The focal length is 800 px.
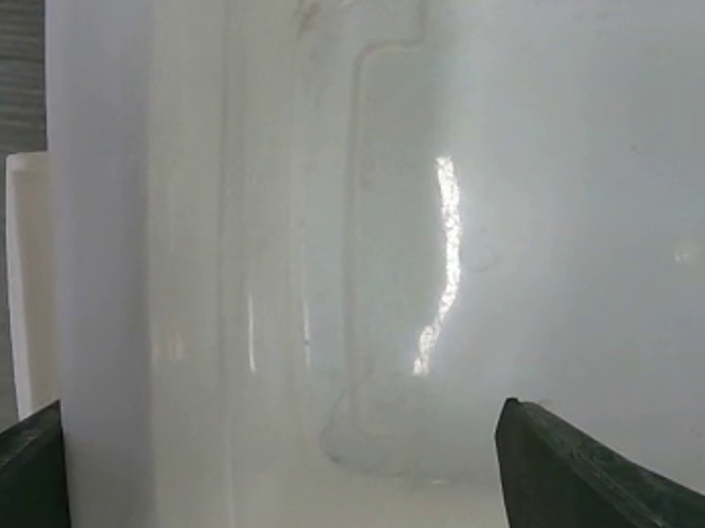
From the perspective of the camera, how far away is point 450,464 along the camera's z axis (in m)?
0.303

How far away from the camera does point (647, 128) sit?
28.5 centimetres

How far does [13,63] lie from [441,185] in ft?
0.508

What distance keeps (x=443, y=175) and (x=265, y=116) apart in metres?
0.066

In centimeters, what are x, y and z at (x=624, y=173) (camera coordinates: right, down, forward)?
(9.5, -3.1, 28.7)

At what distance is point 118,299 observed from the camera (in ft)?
0.352

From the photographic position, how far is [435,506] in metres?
0.295

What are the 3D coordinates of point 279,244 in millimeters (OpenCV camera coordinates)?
(-26, -7, 285)

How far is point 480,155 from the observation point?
284 millimetres

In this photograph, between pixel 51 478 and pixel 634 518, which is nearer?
pixel 634 518

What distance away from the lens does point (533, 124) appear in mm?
283

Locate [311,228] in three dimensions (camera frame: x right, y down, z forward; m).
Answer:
(-0.015, -0.012, 0.287)

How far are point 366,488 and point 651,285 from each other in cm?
12.9

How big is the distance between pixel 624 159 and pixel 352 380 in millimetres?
125

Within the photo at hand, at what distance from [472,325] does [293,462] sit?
0.272 ft

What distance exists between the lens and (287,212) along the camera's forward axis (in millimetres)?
284

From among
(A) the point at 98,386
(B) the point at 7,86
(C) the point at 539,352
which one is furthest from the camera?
(C) the point at 539,352

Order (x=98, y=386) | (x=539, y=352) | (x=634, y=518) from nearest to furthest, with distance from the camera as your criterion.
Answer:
1. (x=634, y=518)
2. (x=98, y=386)
3. (x=539, y=352)

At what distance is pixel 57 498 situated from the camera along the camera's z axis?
0.373 feet

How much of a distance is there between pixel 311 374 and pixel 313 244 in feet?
0.159

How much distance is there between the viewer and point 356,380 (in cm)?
29.7

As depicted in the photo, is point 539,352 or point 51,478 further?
point 539,352

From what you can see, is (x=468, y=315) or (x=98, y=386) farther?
(x=468, y=315)
